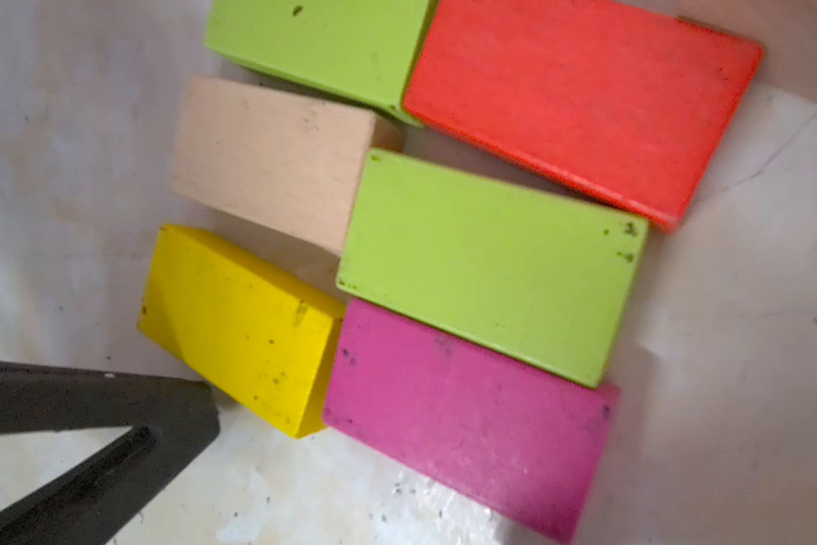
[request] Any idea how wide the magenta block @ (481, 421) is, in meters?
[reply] 0.029 meters, roughly.
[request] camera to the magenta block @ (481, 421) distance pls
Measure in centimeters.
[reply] 9.9 centimeters or so.
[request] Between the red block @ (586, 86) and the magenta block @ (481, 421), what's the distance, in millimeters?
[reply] The distance is about 62 millimeters.
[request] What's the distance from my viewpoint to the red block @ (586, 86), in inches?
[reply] Close to 3.5 inches.
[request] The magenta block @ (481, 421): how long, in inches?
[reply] Looks like 2.4 inches.
